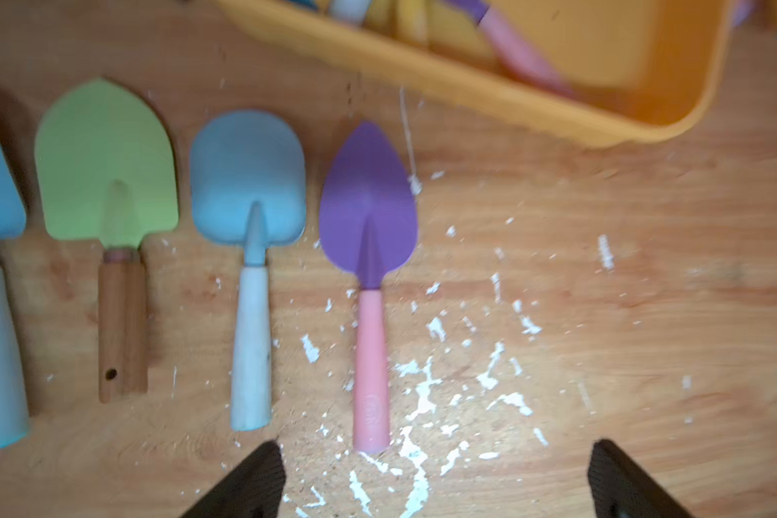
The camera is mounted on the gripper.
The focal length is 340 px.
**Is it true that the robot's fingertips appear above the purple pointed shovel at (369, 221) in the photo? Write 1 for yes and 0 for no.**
0

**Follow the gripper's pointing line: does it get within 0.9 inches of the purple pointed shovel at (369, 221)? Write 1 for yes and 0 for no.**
0

